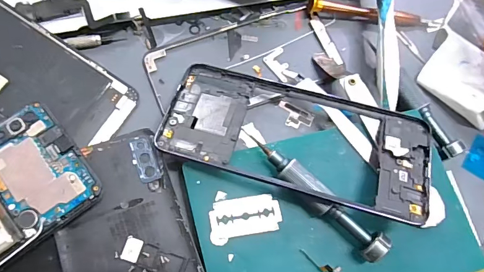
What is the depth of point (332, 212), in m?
0.220
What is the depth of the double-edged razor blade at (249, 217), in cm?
22.7
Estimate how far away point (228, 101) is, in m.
0.236
